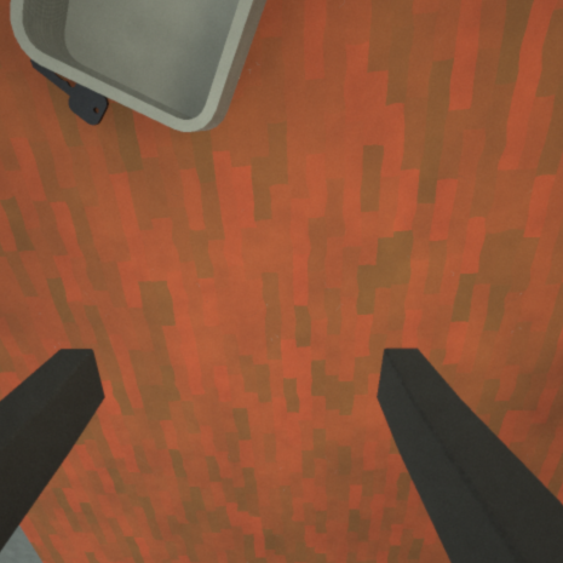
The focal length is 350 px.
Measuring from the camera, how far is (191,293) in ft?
1.012

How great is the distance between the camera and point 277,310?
0.314m

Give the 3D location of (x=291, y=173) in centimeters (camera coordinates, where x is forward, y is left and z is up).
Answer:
(26.7, -0.7, 8.1)

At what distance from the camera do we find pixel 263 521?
0.440m

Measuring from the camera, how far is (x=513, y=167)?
0.867 ft

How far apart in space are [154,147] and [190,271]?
0.101 meters

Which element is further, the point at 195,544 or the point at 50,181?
the point at 195,544

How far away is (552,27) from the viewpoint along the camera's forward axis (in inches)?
9.09

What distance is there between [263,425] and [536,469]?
1.000ft

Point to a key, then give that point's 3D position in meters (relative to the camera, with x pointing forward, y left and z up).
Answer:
(78, 97), at (0.244, 0.143, 0.129)

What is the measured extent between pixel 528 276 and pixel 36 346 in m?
0.453

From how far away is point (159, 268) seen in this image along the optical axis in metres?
0.299

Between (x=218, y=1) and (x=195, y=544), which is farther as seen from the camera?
(x=195, y=544)

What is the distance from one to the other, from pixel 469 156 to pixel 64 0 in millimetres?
286

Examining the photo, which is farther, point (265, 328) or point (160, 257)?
point (265, 328)

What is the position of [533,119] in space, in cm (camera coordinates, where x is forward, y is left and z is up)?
(25.2, -17.1, 11.0)

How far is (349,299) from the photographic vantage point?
30.9 centimetres

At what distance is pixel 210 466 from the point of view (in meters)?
0.400
